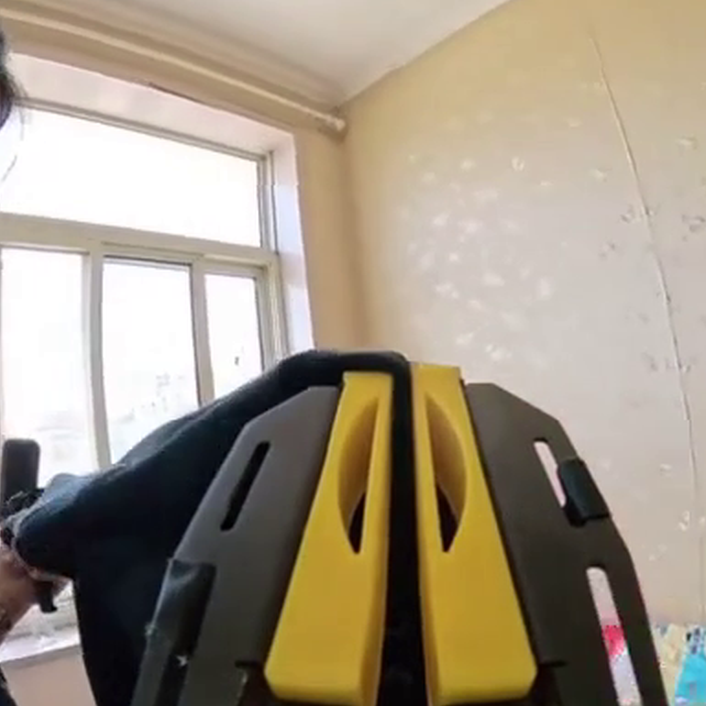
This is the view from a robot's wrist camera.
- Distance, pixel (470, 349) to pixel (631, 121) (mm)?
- 1241 millimeters
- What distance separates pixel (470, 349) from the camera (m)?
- 2.34 meters
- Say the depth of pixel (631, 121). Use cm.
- 180 centimeters
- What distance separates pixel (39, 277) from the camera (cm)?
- 199 centimeters
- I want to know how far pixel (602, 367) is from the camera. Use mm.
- 1892 millimeters
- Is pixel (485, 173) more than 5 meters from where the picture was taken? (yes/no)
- no
